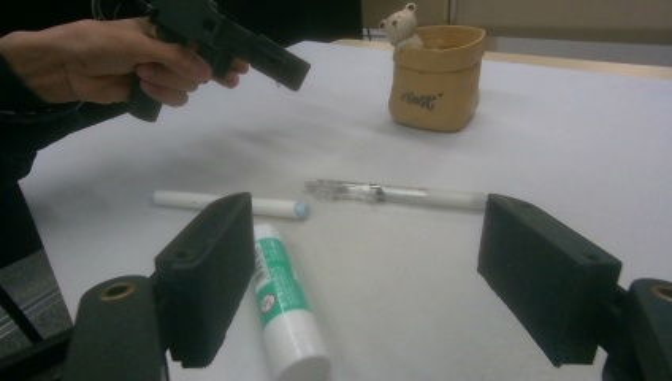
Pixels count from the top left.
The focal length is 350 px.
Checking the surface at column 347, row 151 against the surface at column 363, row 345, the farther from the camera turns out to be the surface at column 347, row 151.
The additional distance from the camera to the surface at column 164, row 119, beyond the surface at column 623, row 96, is 11.9 centimeters.
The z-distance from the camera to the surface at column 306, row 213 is 25.4 centimeters.
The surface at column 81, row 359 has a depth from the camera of 4.8 centimeters.
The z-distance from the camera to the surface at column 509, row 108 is 34.4 centimeters.
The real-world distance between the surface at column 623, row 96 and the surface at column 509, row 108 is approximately 10.5 centimeters.
